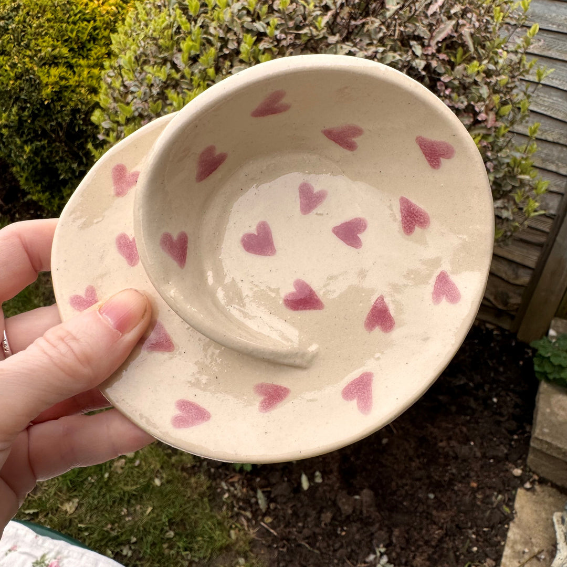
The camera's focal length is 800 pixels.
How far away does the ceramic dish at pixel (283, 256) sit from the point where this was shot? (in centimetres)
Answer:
Around 25.4 cm.
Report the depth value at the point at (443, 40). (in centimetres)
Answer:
Around 27.5 cm.
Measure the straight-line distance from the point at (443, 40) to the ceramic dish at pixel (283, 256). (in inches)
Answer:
3.7 in
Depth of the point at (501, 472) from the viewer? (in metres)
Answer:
Approximately 0.377 m.
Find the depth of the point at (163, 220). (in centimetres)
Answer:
I'd estimate 23.7 cm.
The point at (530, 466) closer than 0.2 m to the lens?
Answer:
No.
